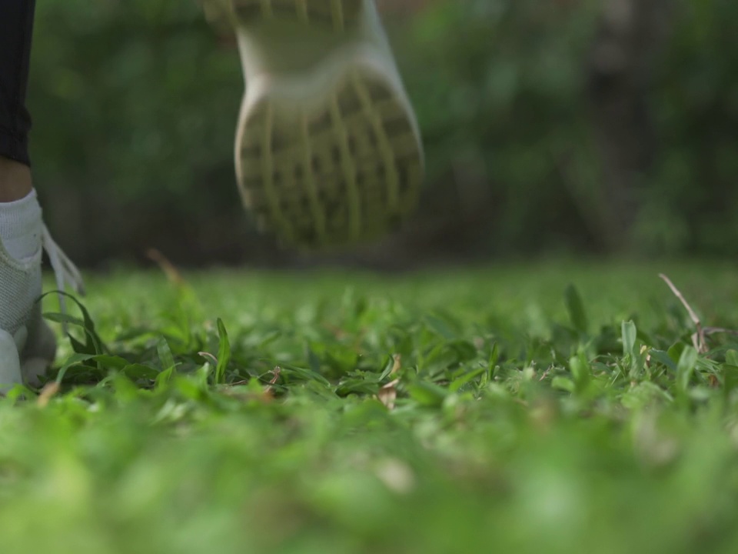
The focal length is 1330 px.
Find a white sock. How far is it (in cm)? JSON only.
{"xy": [5, 216], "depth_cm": 60.0}
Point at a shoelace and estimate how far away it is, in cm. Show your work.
Pixel: (62, 271)
Edges: (45, 225), (66, 329)
Size in the image = √((66 − 45)² + (329 − 225)²) = 106 px
Real size ≈ 5.4 cm
Distance from the camera = focal length × real size ÷ size in the image = 1330 × 5.4 ÷ 106 = 67.8 cm
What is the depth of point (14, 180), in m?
0.612
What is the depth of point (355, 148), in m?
0.745
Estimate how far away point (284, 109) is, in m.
0.733
